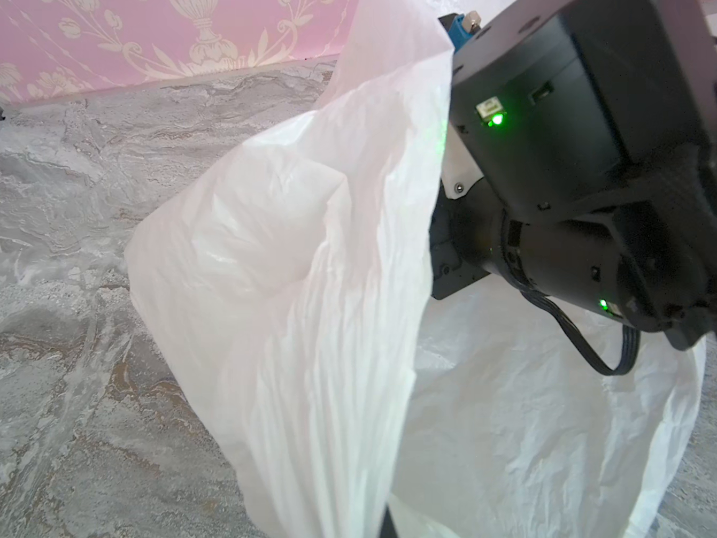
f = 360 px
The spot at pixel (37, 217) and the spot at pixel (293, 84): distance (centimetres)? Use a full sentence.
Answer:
As the crow flies, the spot at pixel (37, 217) to the spot at pixel (293, 84) is 32.6cm.
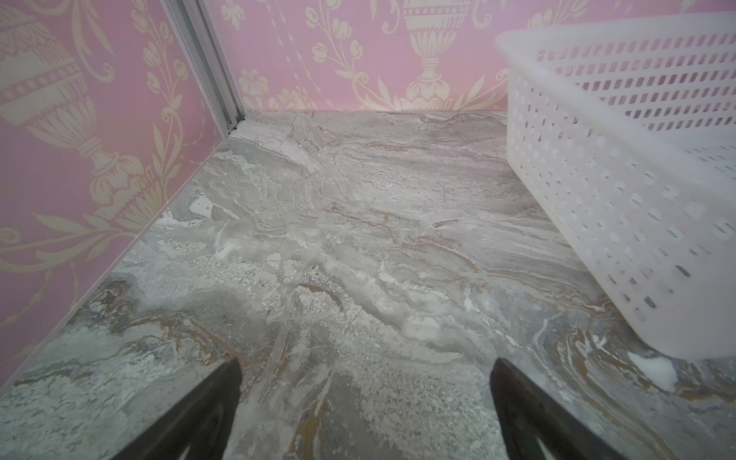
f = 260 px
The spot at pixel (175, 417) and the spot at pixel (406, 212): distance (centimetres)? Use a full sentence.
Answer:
As the crow flies, the spot at pixel (175, 417) to the spot at pixel (406, 212) is 20.1cm.
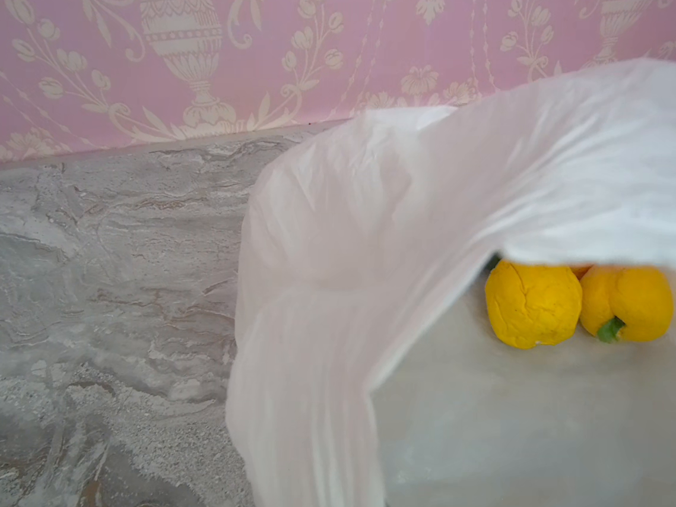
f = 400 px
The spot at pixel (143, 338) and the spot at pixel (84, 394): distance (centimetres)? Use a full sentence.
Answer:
As the crow flies, the spot at pixel (143, 338) to the spot at pixel (84, 394) is 5.6cm.
